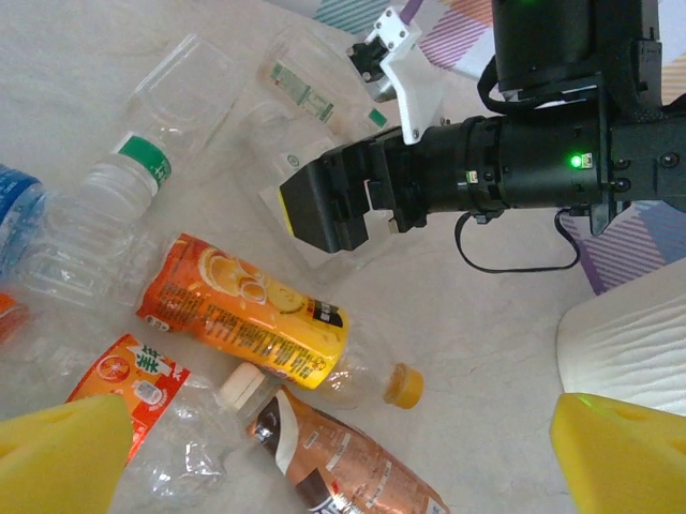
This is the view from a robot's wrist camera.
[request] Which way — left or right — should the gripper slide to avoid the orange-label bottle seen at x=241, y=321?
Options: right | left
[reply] right
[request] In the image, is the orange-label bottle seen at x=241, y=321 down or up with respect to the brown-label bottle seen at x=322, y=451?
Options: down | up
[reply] up
